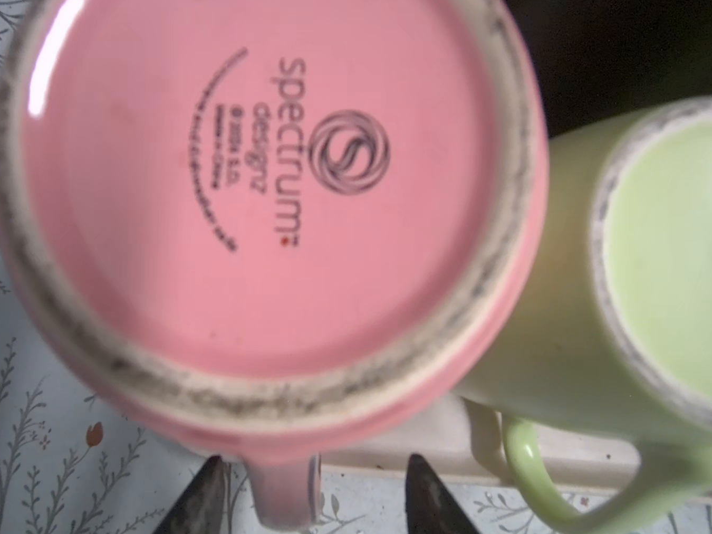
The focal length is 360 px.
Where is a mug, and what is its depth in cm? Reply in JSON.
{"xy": [656, 342], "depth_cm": 6.2}
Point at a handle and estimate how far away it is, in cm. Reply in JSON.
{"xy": [680, 472], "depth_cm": 7.3}
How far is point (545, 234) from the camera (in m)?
0.069
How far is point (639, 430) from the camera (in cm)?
7.0
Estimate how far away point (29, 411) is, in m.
0.160
